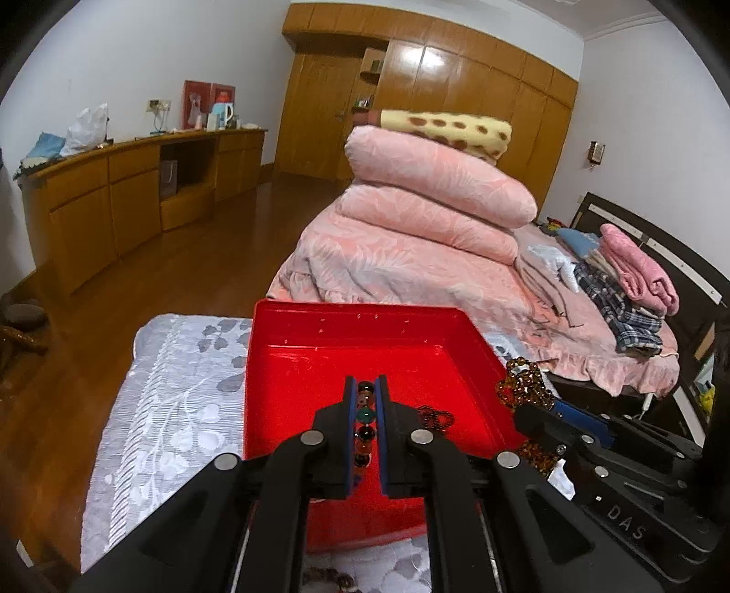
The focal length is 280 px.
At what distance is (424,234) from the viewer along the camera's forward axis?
85.2 cm

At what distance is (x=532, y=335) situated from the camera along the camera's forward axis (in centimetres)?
74.8

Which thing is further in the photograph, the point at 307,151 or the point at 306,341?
the point at 307,151

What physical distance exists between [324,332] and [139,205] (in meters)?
1.525

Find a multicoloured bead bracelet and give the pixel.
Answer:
(365, 429)

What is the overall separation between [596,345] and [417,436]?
3.404 ft

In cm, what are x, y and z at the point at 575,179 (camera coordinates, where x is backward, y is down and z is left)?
(-213.3, -140.7, -225.7)

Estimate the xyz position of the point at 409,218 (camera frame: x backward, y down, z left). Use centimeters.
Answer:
(-82.1, -28.2, -13.5)

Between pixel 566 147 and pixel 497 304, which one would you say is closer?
pixel 497 304

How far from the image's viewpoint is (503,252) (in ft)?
2.803

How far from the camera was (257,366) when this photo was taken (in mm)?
249

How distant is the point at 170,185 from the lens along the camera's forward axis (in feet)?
4.295

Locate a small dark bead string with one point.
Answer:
[436, 418]

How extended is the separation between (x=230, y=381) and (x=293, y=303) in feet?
0.349

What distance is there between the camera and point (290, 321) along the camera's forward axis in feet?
0.970

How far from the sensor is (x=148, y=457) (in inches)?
6.39

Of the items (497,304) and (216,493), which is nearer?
(216,493)

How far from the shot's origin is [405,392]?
30.4 cm

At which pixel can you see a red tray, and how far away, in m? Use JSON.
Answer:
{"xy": [365, 329], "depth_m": 0.326}

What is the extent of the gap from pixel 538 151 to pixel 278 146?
132.47 inches
